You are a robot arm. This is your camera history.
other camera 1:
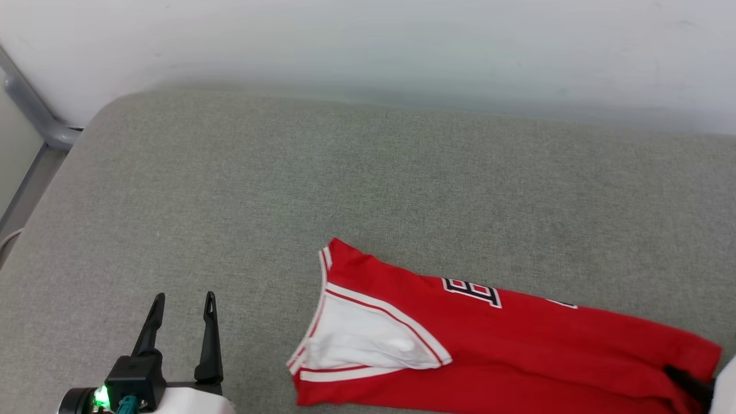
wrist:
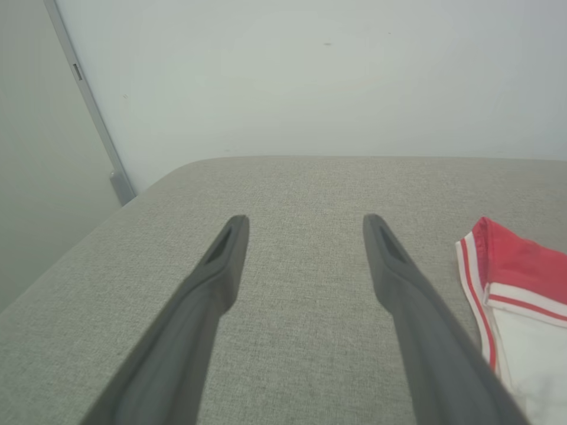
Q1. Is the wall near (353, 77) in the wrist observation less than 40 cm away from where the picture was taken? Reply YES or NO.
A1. NO.

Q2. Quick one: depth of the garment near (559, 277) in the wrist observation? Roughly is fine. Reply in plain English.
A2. Approximately 20 cm.

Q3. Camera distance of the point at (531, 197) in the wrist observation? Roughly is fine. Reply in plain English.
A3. I'd estimate 30 cm.

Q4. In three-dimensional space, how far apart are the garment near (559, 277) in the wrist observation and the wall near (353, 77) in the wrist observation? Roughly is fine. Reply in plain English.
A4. roughly 52 cm

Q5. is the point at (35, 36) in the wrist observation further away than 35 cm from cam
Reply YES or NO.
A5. YES.

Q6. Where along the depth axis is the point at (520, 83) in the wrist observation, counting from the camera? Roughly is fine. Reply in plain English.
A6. 50 cm or so.

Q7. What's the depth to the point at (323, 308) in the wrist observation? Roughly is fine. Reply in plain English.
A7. 23 cm or so.

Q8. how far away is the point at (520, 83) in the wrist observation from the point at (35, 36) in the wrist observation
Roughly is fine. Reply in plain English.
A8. About 101 cm.

